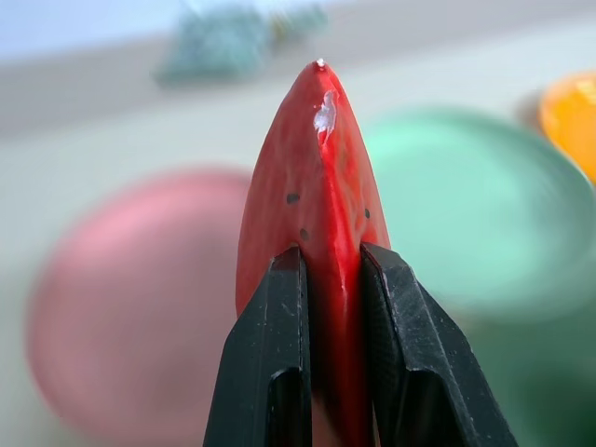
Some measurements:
Please determine how far apart the point at (387, 406) and the point at (20, 346) are.
Options: 26.8 cm | 16.2 cm
Answer: 26.8 cm
ok so the point at (130, 243) and the point at (340, 274), which one is further away from the camera in this shot
Options: the point at (130, 243) | the point at (340, 274)
Answer: the point at (130, 243)
In this photo, does the point at (243, 231) lie less than 7.7 cm from the point the shot was taken from?
Options: Yes | No
Answer: No
